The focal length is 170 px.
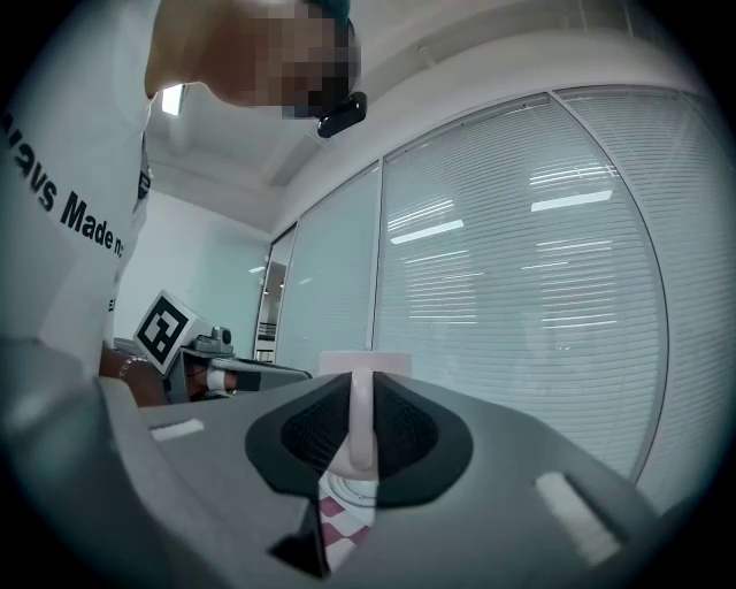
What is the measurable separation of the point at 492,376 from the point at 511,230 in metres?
0.56

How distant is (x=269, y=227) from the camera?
301.8 centimetres

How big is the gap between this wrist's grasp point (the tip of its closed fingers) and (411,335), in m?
0.71

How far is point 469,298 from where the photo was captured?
24.78 inches

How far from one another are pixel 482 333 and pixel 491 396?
237 mm

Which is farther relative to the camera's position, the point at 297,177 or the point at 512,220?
the point at 297,177

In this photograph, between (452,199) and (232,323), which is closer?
(452,199)

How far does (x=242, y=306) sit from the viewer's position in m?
2.53

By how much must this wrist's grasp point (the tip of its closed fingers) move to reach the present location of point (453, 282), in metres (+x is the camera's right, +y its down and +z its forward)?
(0.365, -0.093, 0.580)

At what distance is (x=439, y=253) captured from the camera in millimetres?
753

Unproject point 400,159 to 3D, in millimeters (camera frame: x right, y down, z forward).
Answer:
(228, -940, 1045)

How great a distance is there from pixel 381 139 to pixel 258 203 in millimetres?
2861

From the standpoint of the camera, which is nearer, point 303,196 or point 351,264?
point 351,264

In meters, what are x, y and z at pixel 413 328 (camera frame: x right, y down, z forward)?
(0.205, 0.167, 0.771)

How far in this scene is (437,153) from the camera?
0.85m

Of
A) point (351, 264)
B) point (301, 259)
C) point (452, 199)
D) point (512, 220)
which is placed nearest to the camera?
point (512, 220)

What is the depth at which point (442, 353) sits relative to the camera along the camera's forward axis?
65.9 centimetres

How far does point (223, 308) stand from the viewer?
2.31m

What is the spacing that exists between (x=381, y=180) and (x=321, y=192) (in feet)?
3.02

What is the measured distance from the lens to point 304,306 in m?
1.47

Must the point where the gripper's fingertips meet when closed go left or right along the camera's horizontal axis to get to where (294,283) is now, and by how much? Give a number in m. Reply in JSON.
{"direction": "left", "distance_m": 0.749}

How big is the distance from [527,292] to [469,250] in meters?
0.28

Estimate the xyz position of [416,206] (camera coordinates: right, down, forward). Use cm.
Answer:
(26.7, -47.4, 88.7)

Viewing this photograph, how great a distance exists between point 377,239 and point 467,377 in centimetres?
85.3

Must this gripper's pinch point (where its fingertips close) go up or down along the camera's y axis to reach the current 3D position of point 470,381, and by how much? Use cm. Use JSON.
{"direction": "down", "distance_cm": 28.4}

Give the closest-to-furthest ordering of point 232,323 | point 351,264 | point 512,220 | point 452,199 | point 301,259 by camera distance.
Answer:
point 512,220
point 452,199
point 351,264
point 301,259
point 232,323

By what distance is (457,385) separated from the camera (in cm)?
58.6
